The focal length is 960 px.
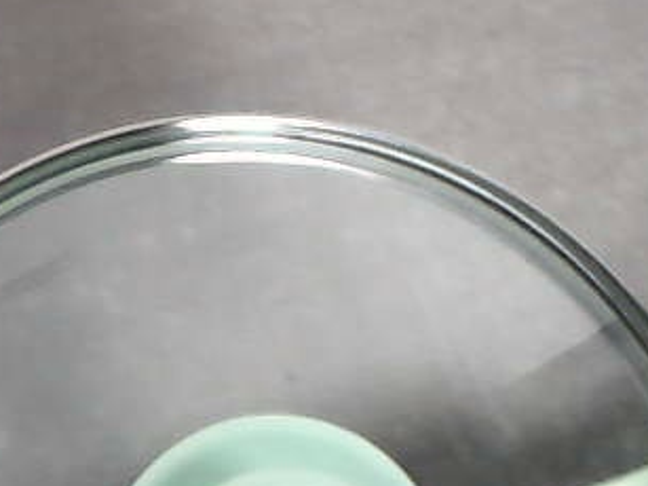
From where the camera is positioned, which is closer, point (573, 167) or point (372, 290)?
point (372, 290)

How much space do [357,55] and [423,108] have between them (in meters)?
0.040

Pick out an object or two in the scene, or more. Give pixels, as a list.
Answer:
- glass lid (20, 474)

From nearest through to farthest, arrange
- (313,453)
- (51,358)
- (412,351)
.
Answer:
(313,453), (51,358), (412,351)

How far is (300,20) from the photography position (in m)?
0.470

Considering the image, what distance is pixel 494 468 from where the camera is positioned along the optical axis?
40.7cm

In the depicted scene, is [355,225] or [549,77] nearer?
[355,225]

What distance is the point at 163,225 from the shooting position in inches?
16.63

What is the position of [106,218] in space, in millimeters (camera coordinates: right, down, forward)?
(-95, -11, 419)

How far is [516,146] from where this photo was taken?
463mm

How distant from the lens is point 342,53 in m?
0.467

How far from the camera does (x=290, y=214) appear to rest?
17.08 inches

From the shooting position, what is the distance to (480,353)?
16.70 inches

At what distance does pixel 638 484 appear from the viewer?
0.356m

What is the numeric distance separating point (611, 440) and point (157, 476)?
33.8 centimetres

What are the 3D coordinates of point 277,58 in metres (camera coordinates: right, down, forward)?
(-0.022, -0.086, 0.460)

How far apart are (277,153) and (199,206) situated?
0.883 ft

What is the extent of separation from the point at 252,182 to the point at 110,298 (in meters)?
0.083
